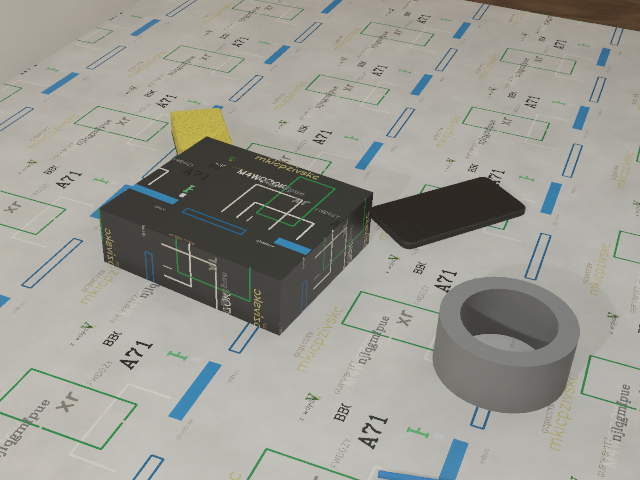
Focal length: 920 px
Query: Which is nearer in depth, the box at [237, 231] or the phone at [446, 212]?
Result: box
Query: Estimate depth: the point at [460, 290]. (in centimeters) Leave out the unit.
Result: 74.2
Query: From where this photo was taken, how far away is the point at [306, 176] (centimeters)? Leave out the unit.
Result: 85.7
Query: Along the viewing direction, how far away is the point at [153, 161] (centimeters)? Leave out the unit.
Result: 98.2
